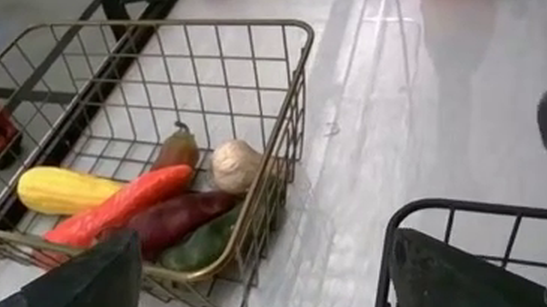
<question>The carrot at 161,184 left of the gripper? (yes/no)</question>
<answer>yes</answer>
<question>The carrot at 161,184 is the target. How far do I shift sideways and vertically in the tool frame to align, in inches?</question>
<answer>left 2.3, down 3.4</answer>
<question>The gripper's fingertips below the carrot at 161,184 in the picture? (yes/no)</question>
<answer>yes</answer>
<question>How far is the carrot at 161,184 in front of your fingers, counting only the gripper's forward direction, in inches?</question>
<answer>10.2</answer>
